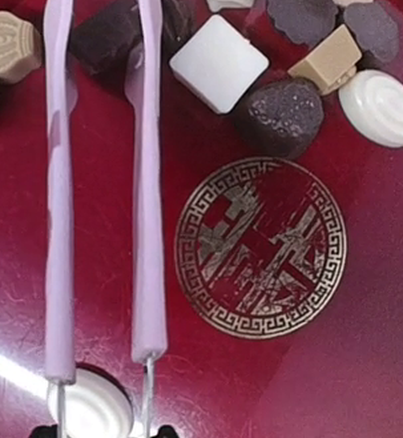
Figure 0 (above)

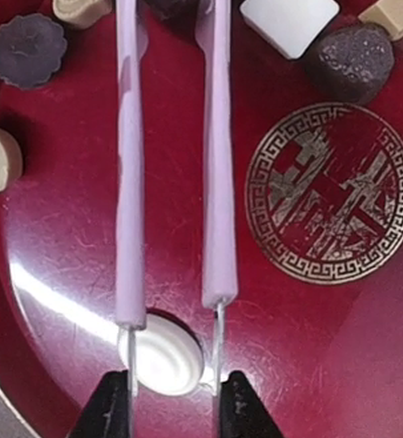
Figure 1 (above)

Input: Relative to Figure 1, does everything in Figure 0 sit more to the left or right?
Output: left
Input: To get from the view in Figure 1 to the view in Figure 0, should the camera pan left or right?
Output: right
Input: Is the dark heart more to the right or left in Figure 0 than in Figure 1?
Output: left
